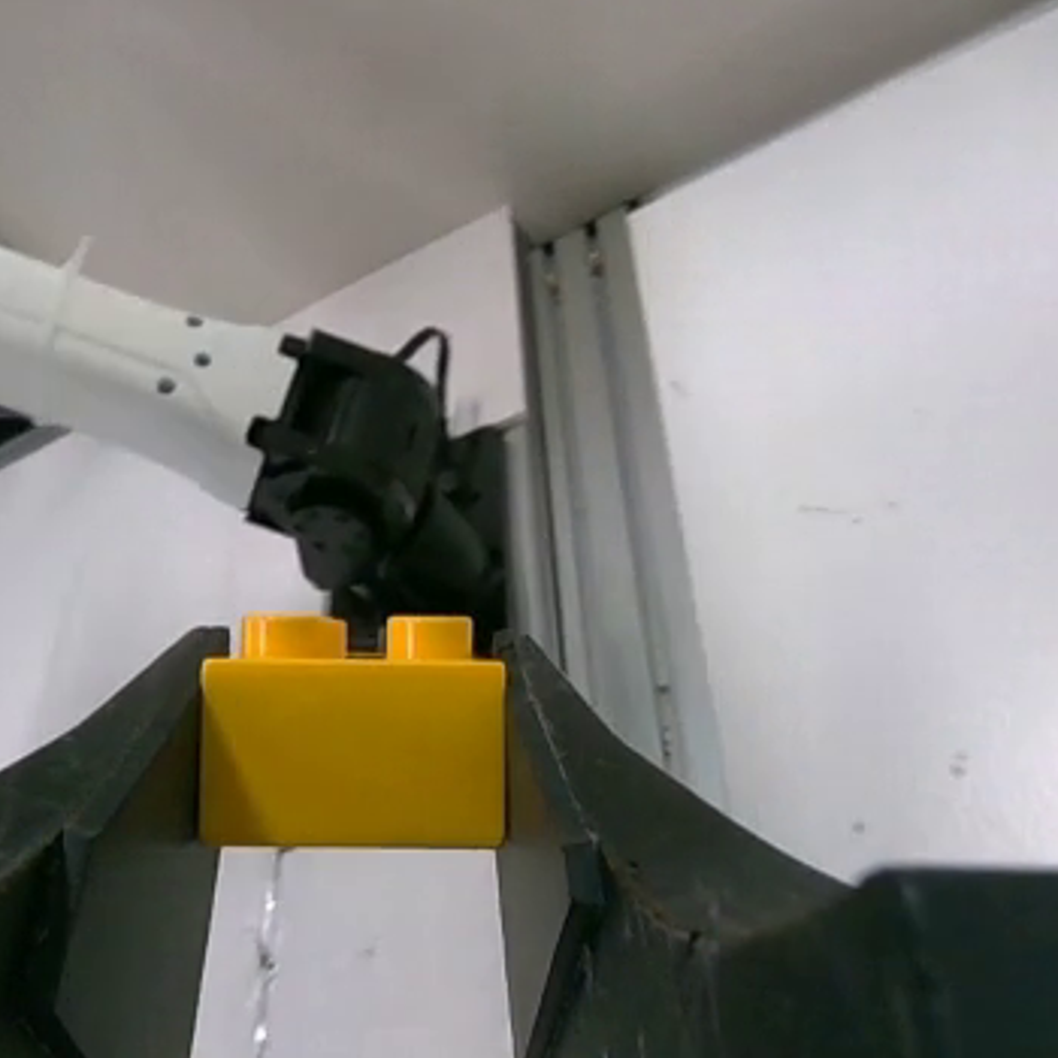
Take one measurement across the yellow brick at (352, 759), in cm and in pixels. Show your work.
Physical span ≈ 1.9 cm
Opposite edges: (352, 657), (352, 844)
Span in pixels = 844 − 657 = 187 px
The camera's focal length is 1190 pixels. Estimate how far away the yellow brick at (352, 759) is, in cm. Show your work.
Depth = focal length × physical span ÷ span in pixels = 1190 × 1.9 ÷ 187 = 12.1 cm
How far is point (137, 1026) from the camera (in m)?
0.095
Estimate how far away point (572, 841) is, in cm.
8.2
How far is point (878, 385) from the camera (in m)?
0.523
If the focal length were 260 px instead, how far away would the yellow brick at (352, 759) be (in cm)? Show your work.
Depth = focal length × physical span ÷ span in pixels = 260 × 1.9 ÷ 187 = 2.6 cm
